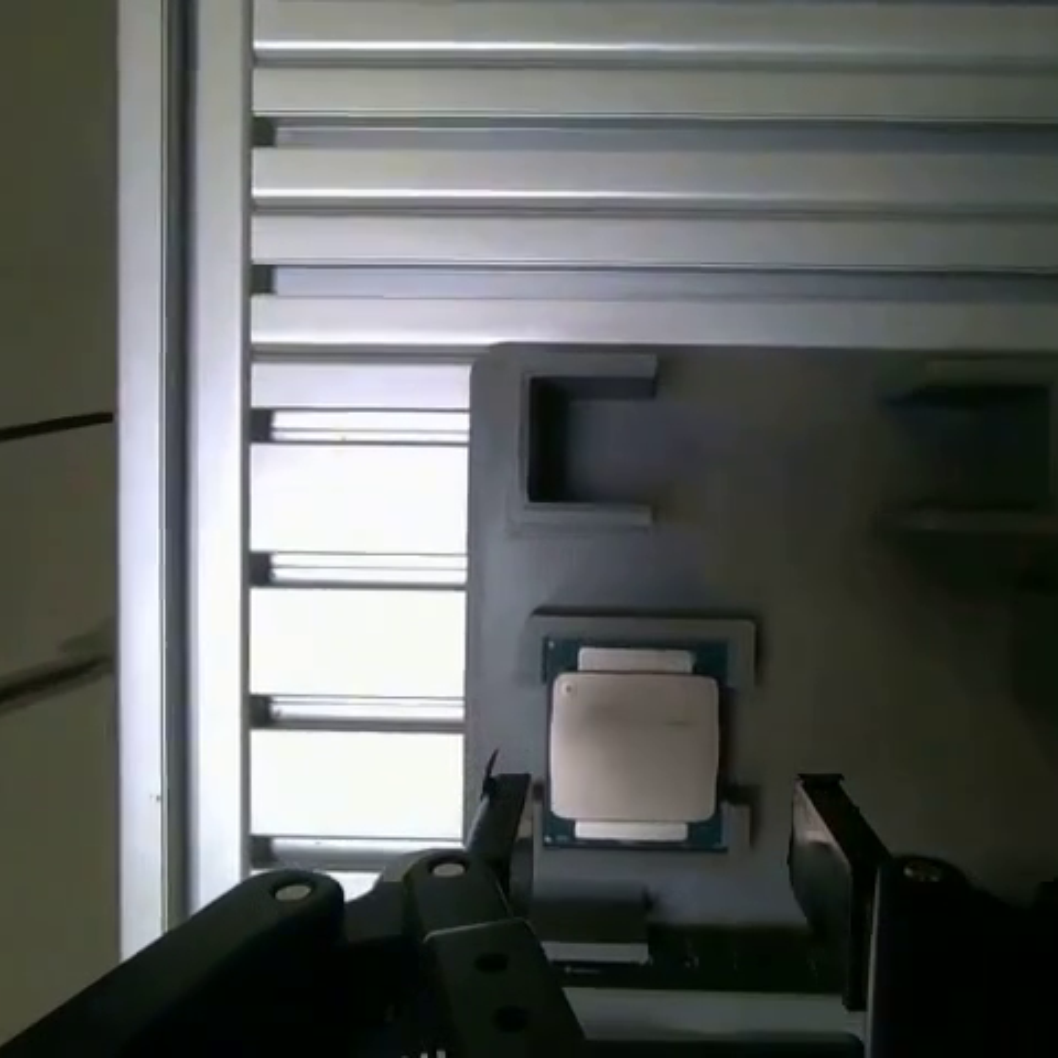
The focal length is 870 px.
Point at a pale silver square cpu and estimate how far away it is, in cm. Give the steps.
Location: (635, 748)
Edges: (549, 746), (717, 753)
Size in pixels = √((717 − 549)² + (753 − 746)²) = 168 px
True size ≈ 4.2 cm
Depth = focal length × true size ÷ size in pixels = 870 × 4.2 ÷ 168 = 21.8 cm
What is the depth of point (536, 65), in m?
0.234
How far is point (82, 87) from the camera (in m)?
1.067
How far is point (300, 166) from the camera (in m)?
0.235
